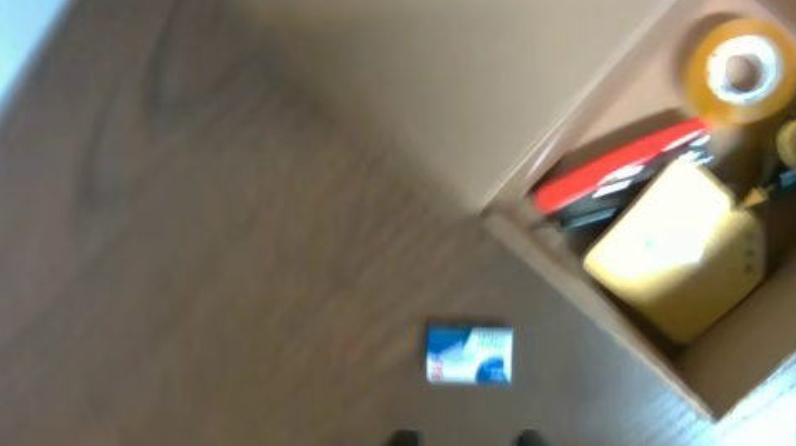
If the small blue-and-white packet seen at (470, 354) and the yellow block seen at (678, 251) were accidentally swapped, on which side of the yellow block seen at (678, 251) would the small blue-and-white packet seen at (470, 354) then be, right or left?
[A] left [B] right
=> B
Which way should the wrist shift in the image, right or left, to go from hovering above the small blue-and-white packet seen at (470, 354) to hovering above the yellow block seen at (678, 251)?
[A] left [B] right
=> B
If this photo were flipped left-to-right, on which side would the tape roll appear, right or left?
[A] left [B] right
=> A
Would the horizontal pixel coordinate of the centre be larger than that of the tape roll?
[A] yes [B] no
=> B
